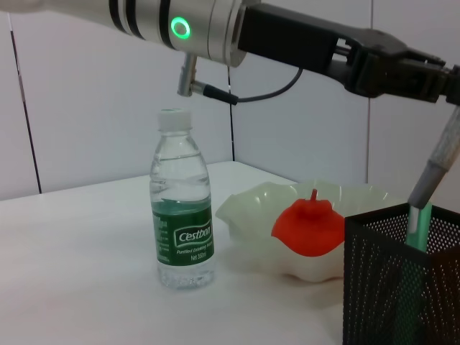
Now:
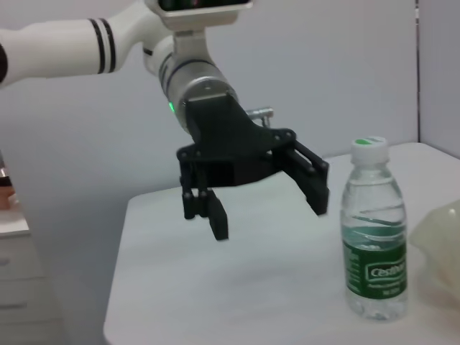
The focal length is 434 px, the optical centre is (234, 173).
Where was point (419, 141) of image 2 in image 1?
[233, 160]
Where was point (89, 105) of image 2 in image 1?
out of view
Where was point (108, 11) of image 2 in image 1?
out of view
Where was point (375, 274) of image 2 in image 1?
[183, 239]
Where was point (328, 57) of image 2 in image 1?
[148, 75]
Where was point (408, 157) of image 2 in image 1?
[224, 171]
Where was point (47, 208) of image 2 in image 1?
out of view
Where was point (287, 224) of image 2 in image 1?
[105, 226]
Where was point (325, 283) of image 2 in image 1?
[140, 268]
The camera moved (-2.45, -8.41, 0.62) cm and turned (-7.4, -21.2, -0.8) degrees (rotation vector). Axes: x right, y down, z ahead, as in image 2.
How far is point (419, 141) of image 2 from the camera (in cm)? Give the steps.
In image 1: (233, 160)
Lens distortion: small
Corrected for the turn = (233, 160) rotated by (7.4, 21.2, 0.8) degrees = (403, 101)
Disparity in y = 101 − 141 = -40 px
Pixels from centre = 101 − 173 = -72 px
Depth = (focal length × move down − pixels from centre × move ahead) ÷ disparity = (434 × (-8.41) − (-72) × 0.62) ÷ (-40) = (-3649.94 − (-44.64)) ÷ (-40) = -3605.3 ÷ (-40) = 90.1 cm
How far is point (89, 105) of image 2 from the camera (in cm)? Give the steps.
In image 1: out of view, so can't triangulate
Estimated depth ≈ 78.2 cm
